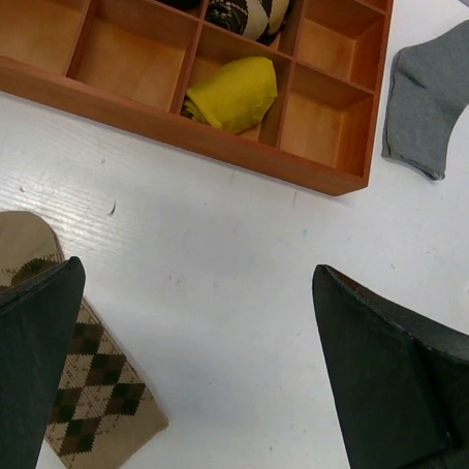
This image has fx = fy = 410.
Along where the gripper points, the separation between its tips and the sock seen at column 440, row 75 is 33.2 centimeters.
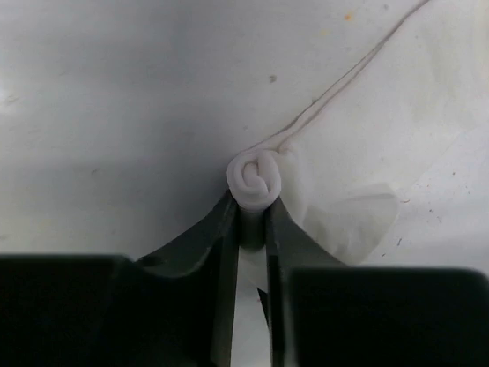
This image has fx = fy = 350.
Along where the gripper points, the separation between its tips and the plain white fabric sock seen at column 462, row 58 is 8.1 centimeters.
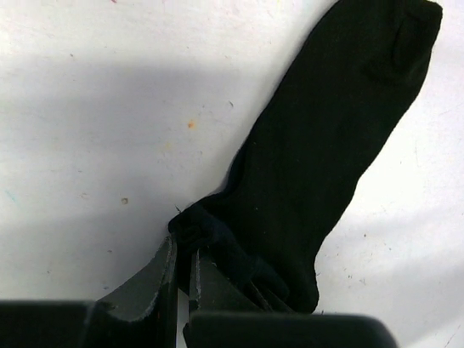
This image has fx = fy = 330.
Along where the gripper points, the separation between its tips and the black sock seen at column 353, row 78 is 8.9 centimeters.
